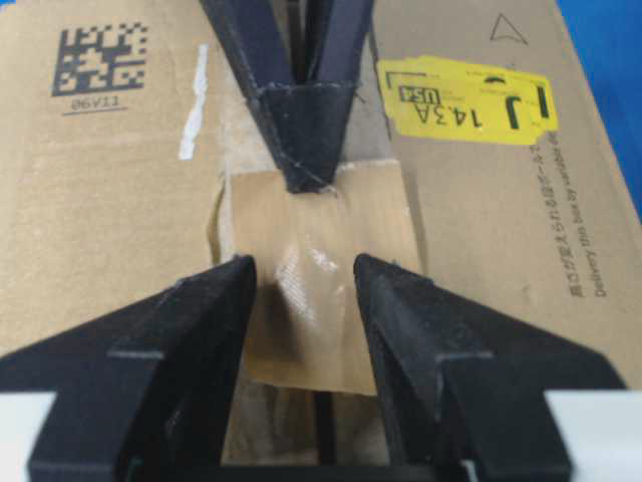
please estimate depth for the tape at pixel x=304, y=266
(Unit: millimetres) 165 millimetres
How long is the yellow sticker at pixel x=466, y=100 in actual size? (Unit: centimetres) 5.7 centimetres
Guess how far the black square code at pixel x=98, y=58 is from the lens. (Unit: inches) 8.8 inches
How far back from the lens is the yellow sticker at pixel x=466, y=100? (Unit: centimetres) 21.0 centimetres
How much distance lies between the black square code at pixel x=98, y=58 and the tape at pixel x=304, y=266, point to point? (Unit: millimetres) 116 millimetres
